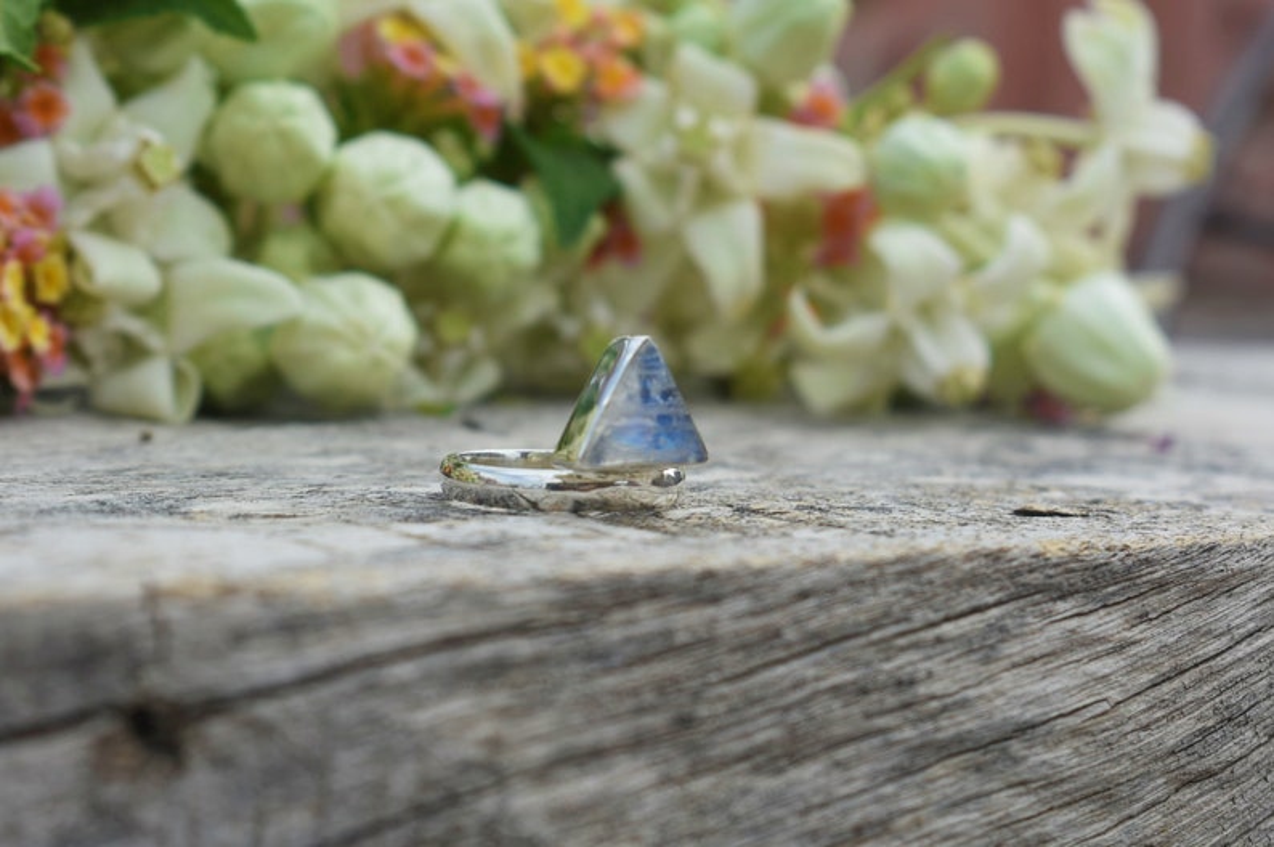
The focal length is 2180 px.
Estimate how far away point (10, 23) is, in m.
0.222
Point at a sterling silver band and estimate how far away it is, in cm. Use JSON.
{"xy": [554, 482], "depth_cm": 18.1}
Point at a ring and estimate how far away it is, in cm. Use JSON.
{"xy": [594, 445], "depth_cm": 18.0}
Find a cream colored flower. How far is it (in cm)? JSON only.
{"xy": [718, 170], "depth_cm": 27.8}
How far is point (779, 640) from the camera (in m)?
0.164
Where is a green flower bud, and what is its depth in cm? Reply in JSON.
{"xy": [345, 342], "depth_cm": 25.0}
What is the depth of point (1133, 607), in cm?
17.9
